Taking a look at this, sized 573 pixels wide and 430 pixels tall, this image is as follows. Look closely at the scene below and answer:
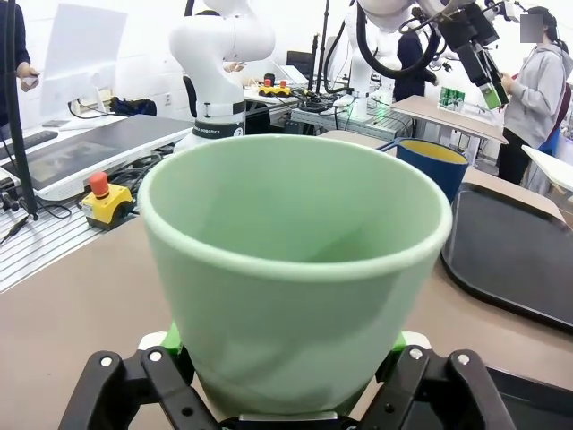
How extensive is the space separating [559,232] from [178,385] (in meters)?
0.632

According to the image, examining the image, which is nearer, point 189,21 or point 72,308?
point 72,308

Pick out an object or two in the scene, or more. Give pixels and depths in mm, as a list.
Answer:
- mint-green cup (295, 278): 57 mm
- blue mug (434, 161): 277 mm

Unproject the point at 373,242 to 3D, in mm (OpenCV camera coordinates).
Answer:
(32, 8, 120)

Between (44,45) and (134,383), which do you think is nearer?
(134,383)

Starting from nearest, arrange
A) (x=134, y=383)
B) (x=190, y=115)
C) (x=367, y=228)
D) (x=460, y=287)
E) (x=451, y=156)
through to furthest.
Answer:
1. (x=134, y=383)
2. (x=367, y=228)
3. (x=460, y=287)
4. (x=451, y=156)
5. (x=190, y=115)

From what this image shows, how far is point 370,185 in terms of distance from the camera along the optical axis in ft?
0.383

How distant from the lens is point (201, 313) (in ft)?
0.228

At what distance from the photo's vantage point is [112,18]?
1.033 meters

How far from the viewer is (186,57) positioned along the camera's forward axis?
0.606 metres

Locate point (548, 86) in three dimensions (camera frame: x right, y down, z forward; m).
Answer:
(1.351, -0.702, 1.180)

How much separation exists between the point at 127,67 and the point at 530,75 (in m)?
2.974

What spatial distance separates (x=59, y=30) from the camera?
708 mm

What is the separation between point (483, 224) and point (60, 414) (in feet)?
1.781

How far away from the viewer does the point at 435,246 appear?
67 millimetres

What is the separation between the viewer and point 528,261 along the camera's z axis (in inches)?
13.84

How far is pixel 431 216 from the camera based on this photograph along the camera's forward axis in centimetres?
8.7

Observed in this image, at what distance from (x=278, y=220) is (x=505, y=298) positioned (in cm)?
27.0
